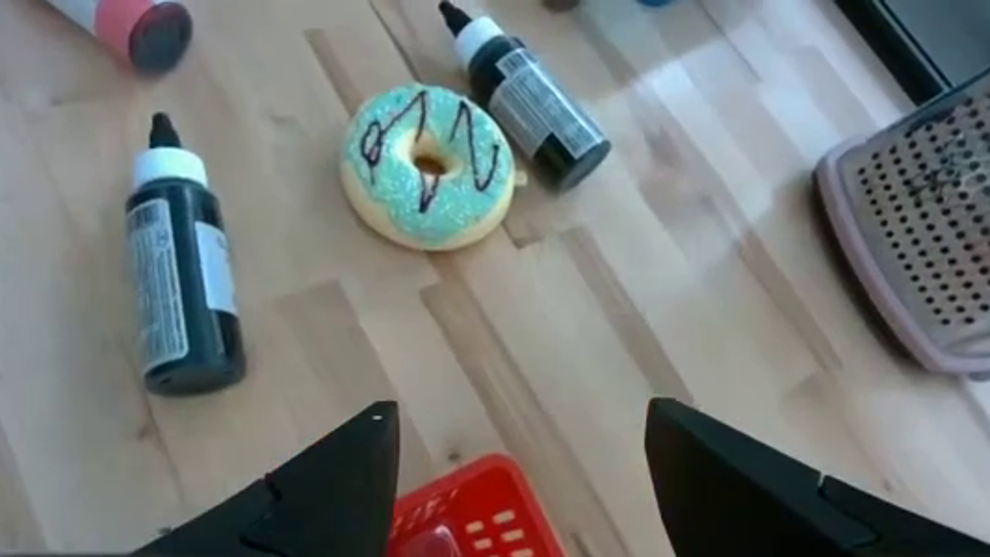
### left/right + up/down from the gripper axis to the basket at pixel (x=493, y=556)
left 0.006 meters / down 0.095 meters

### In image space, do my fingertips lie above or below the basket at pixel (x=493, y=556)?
above

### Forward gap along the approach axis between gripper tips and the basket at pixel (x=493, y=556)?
0.077 meters

